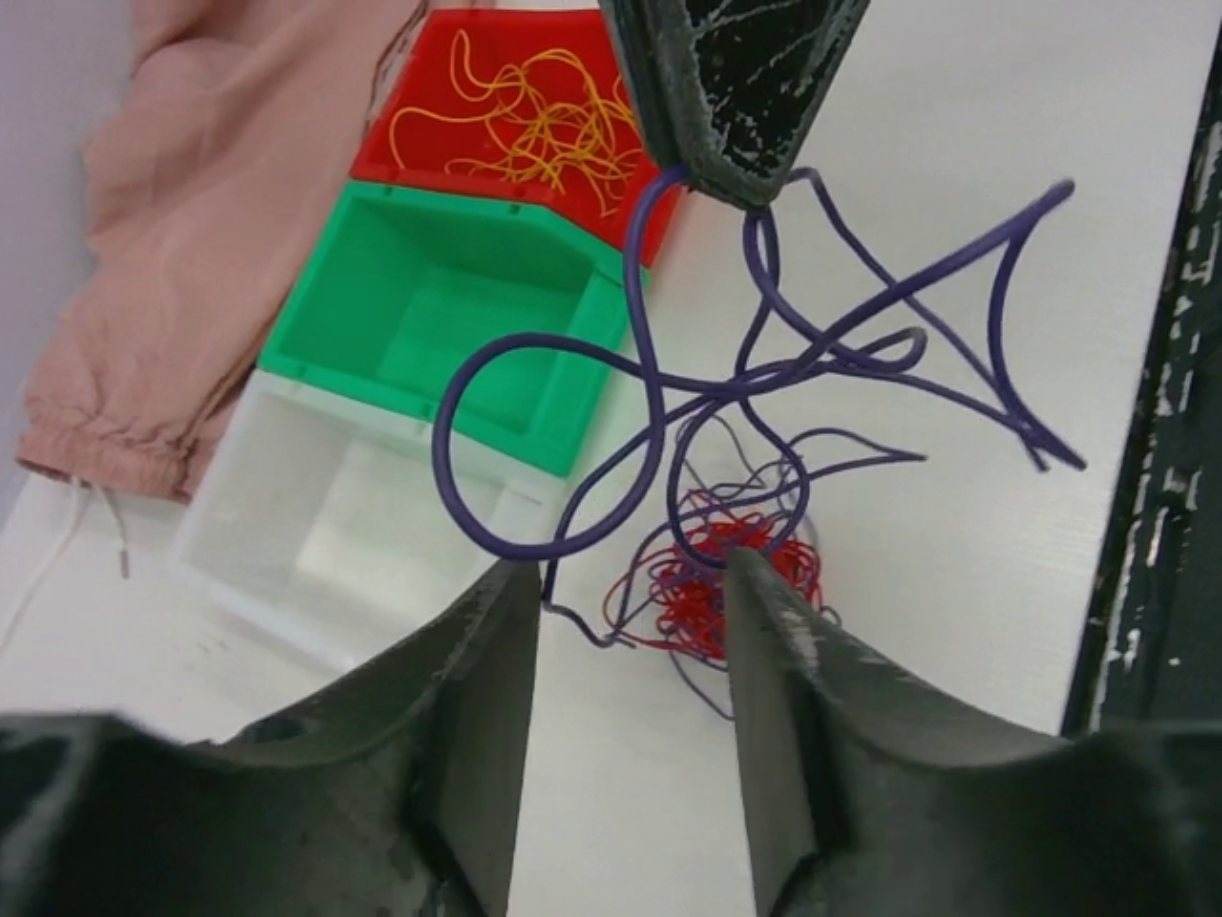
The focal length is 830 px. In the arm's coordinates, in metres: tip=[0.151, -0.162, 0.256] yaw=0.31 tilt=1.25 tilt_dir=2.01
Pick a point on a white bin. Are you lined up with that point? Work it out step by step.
White bin: at (321, 545)
Where the gripper would land, going straight down: (844, 675)
Error right in the image ≈ -0.301 m
Error up in the image ≈ 0.088 m
Image right, in the arm's axes = (cos(yaw), sin(yaw)) = (cos(0.31), sin(0.31)) = (0.952, 0.305)
Image up, in the arm's axes = (-sin(yaw), cos(yaw)) = (-0.305, 0.952)
Move = error right × image right + error up × image up = -0.301 × (0.952, 0.305) + 0.088 × (-0.305, 0.952) = (-0.313, -0.008) m
Target = tip + move = (0.151, -0.162) + (-0.313, -0.008) = (-0.162, -0.170) m
Distance to move = √((-0.313)² + (-0.008)²) = 0.313 m
Lined up (within 0.02 m)? 0.313 ≥ 0.02, so no
